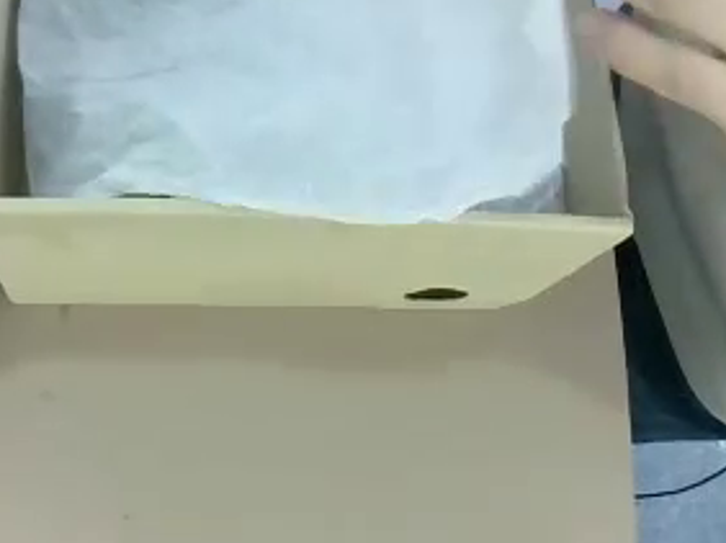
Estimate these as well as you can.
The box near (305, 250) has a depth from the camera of 311 mm.
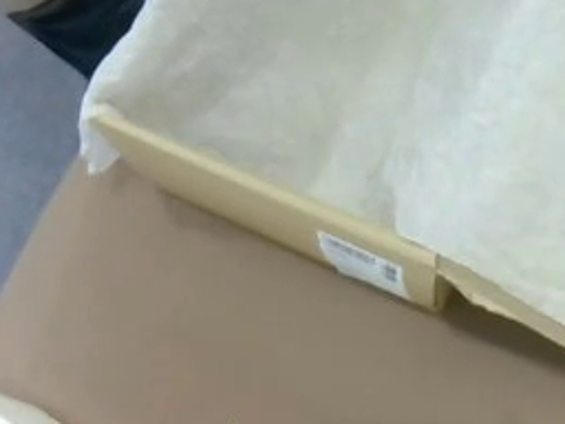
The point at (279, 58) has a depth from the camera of 560 mm.
